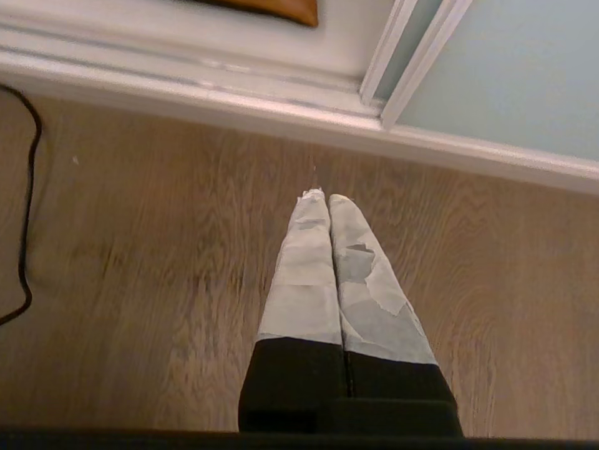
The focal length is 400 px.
Depth of the spot at (97, 92) from the viewer?
About 68.2 centimetres.
Is the floor track at (199, 69) more than 50 centimetres from where the picture was taken? True or false?
True.
Estimate the distance between the camera and the spot at (334, 167).
About 72.4 centimetres.
